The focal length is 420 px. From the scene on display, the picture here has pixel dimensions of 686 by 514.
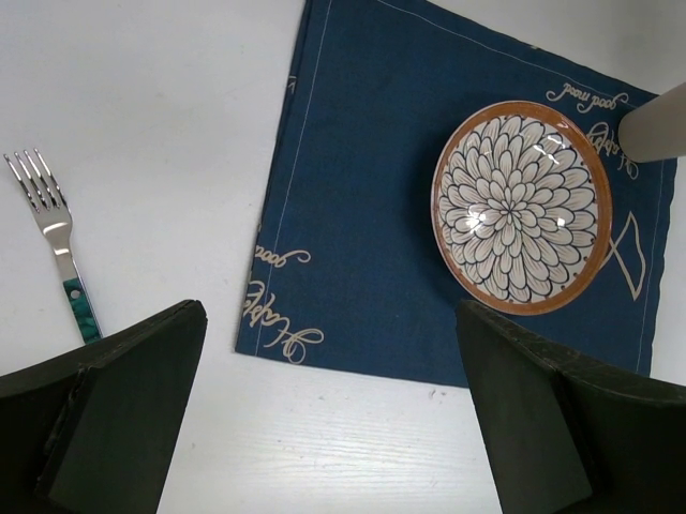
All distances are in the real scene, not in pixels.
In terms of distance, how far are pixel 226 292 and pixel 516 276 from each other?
0.280m

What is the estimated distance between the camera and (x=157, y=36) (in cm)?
34.4

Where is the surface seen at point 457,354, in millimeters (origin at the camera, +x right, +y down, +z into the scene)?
(109, 90, 411)

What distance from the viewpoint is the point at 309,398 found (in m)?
0.372

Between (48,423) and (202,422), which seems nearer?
(48,423)

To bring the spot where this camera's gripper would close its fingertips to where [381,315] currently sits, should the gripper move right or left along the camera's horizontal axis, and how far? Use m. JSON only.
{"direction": "right", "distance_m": 0.038}

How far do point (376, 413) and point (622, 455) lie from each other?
0.346 meters

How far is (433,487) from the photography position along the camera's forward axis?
40.4 centimetres

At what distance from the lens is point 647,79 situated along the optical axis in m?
0.490

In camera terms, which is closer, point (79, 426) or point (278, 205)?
point (79, 426)

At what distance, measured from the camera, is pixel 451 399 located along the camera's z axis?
410 millimetres

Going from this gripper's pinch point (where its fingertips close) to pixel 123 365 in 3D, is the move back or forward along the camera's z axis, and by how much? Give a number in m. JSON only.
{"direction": "back", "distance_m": 0.054}

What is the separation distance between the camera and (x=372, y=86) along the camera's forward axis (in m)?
0.395

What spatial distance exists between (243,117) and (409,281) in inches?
8.29

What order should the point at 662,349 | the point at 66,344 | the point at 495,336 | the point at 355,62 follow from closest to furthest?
the point at 495,336
the point at 66,344
the point at 355,62
the point at 662,349

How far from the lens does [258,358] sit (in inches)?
14.24

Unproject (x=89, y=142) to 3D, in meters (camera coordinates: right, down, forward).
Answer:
(-0.203, -0.095, 0.329)

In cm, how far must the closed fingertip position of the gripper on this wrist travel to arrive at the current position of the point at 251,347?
22.7

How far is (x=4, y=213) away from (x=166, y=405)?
11.57 inches

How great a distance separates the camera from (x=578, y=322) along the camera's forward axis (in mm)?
449

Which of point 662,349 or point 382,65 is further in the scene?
point 662,349

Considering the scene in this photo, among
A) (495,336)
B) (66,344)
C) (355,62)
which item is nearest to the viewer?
(495,336)

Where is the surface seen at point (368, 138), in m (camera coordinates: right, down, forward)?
(0.021, -0.116, 0.392)

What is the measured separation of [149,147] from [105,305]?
0.435 ft

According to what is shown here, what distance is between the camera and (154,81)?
1.126 ft

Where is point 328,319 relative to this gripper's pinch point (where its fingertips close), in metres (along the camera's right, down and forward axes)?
(-0.010, 0.035, 0.227)

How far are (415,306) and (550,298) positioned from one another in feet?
0.443
